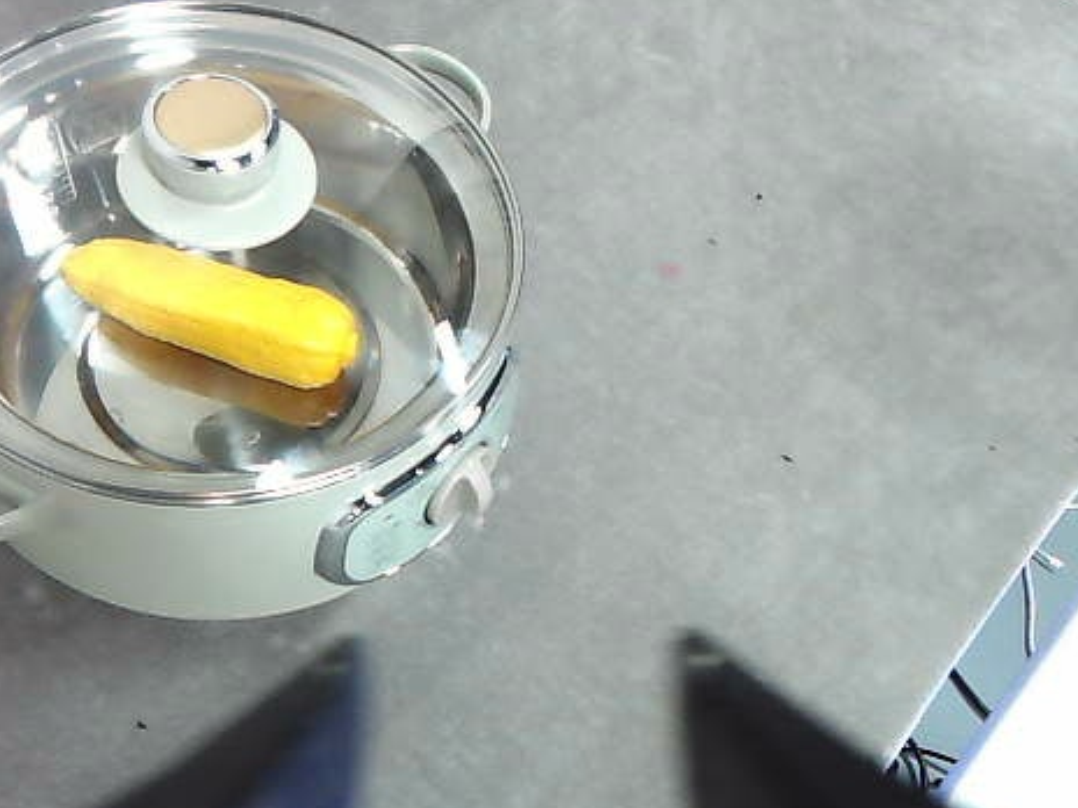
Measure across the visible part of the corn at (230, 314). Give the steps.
Actual size ≈ 13.0 cm
Opposite edges: (63, 263), (356, 353)
Size in the image = √((356 − 63)² + (353 − 263)²) = 307 px
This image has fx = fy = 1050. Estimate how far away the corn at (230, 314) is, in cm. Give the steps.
Distance = focal length × actual size ÷ size in the image = 1050 × 13.0 ÷ 307 = 44.5 cm
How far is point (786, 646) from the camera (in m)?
0.52
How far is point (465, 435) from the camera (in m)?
0.41
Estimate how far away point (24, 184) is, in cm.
42.3
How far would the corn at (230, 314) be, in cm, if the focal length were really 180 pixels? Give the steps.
Distance = focal length × actual size ÷ size in the image = 180 × 13.0 ÷ 307 = 7.6 cm
